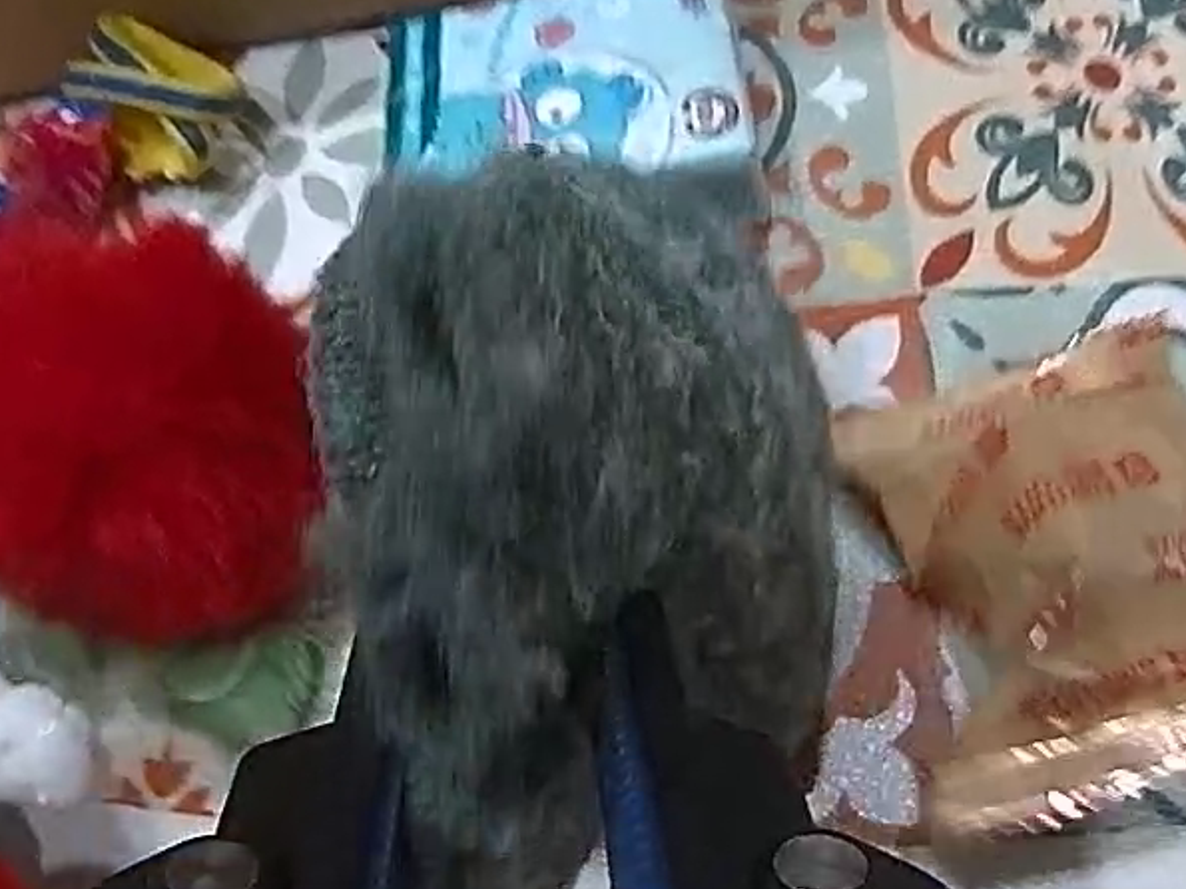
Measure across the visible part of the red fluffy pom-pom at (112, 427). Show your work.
Actual span ≈ 6.7 cm
Edges: (98, 232), (128, 639)
Span in the image = √((128 − 98)² + (639 − 232)²) = 408 px
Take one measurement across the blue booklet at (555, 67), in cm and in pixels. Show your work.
Actual span ≈ 7.0 cm
Edges: (389, 72), (736, 63)
Span in the image = √((736 − 389)² + (72 − 63)²) = 347 px
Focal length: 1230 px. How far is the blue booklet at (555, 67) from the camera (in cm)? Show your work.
Depth = focal length × actual span / span in the image = 1230 × 7.0 / 347 = 24.8 cm
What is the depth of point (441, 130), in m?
0.23
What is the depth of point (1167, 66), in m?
0.23
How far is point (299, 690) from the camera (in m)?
0.21
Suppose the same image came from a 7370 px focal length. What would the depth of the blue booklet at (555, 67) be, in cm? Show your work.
Depth = focal length × actual span / span in the image = 7370 × 7.0 / 347 = 148.7 cm
